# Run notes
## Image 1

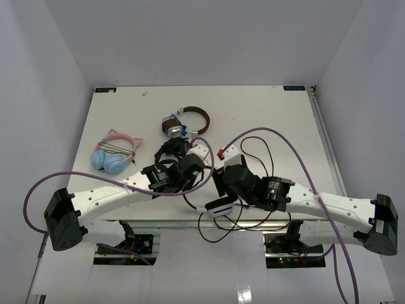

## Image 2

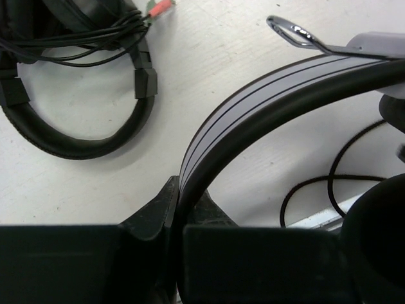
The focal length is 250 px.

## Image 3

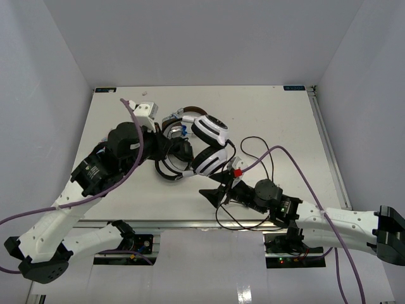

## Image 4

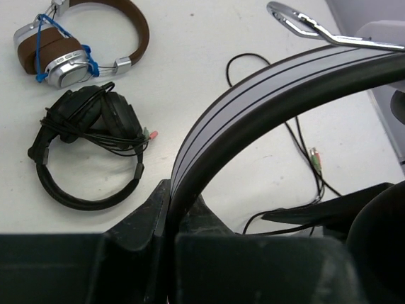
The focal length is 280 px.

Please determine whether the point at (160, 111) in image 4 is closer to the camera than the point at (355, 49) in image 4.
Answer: No
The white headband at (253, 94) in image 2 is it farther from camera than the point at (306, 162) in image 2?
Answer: No
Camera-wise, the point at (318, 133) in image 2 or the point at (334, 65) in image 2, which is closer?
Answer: The point at (334, 65) in image 2, it seems.
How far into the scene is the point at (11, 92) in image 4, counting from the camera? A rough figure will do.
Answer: The camera is 42 cm from the point at (11, 92) in image 4.
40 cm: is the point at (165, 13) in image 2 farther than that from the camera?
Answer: No
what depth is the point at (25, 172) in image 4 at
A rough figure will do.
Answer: Roughly 40 cm from the viewpoint.
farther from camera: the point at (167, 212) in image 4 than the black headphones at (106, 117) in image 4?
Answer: No
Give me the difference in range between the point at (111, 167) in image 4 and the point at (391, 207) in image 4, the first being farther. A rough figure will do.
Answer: It's 28 cm deeper.
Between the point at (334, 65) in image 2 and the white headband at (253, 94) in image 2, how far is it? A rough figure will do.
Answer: Somewhere around 3 cm.
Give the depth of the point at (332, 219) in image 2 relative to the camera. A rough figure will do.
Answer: 27 cm.
